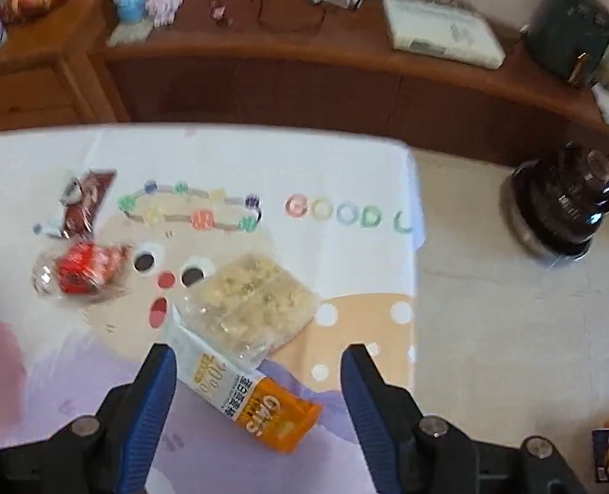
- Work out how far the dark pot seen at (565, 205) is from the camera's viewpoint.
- The depth is 90.1 centimetres.
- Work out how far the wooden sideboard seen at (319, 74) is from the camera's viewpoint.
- The depth is 94.0 centimetres.
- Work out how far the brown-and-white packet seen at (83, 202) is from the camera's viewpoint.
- The depth is 29.5 centimetres.
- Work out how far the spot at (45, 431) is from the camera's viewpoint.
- The depth is 22.5 centimetres.
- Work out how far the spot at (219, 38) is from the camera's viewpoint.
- The depth is 87.4 centimetres.
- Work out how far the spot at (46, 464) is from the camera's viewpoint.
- The depth is 5.6 centimetres.
